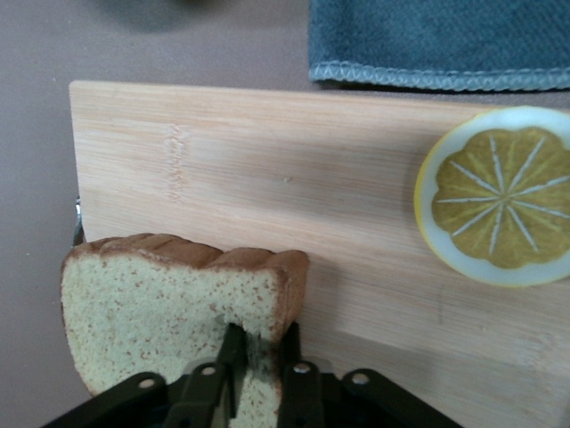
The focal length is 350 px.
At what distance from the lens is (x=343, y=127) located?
12.9cm

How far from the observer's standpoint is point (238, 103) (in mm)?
143

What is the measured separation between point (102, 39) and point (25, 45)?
0.198 ft

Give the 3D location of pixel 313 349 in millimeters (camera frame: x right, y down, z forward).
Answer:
(12, 61, 156)

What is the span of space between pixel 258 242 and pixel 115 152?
0.294ft

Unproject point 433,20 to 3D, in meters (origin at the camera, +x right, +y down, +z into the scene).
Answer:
(0.050, -0.067, 0.117)

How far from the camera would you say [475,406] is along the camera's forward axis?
13.4 cm

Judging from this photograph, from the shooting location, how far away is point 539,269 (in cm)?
11.3

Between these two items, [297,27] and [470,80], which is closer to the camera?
[470,80]

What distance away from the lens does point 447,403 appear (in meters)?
0.138

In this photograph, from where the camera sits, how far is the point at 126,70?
17.4 cm

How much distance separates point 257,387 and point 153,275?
69 millimetres

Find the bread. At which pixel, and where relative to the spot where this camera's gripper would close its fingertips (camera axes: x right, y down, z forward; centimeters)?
(160,303), offset (-4.8, -1.8, -0.3)

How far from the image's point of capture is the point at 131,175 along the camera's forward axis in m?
0.175

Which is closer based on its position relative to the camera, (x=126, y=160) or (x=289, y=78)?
(x=289, y=78)

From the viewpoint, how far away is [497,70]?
112 millimetres

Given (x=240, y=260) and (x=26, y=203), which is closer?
(x=240, y=260)

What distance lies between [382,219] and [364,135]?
3.2 cm
